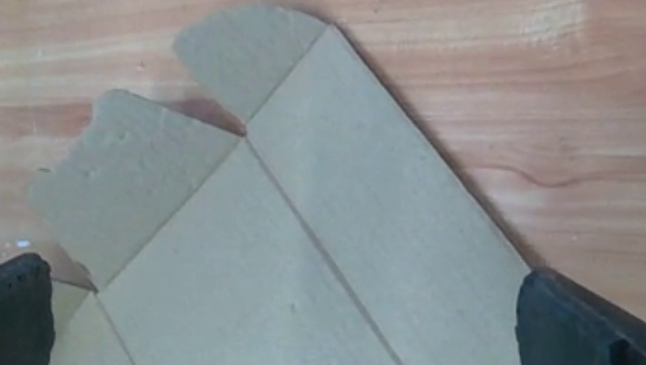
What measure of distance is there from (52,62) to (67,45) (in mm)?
11

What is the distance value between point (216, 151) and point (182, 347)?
2.89 inches

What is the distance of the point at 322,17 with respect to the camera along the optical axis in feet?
0.87

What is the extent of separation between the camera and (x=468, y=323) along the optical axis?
232mm

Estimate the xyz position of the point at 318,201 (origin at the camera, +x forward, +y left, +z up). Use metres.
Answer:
(0.263, 0.001, -0.006)

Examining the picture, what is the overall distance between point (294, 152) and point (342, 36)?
0.04 metres

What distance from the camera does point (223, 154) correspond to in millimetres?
285

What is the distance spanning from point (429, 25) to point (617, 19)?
5.6cm

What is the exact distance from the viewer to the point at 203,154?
0.29m

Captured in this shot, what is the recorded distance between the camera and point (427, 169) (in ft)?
0.79

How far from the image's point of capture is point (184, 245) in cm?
29.3

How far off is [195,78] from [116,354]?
113mm

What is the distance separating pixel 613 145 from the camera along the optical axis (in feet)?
0.70

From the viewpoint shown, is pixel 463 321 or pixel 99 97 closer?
pixel 463 321

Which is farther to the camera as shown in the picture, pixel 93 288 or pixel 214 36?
pixel 93 288

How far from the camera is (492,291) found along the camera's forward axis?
228 millimetres

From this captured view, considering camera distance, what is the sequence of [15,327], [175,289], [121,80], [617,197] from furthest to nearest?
[121,80]
[175,289]
[617,197]
[15,327]

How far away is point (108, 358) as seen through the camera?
1.027ft

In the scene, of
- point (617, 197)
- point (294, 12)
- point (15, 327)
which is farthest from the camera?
point (294, 12)

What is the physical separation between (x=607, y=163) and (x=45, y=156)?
0.23m

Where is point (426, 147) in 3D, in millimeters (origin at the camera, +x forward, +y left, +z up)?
(243, -31, 11)

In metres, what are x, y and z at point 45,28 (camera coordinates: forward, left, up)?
(0.346, 0.121, 0.067)

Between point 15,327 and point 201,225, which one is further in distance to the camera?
point 201,225
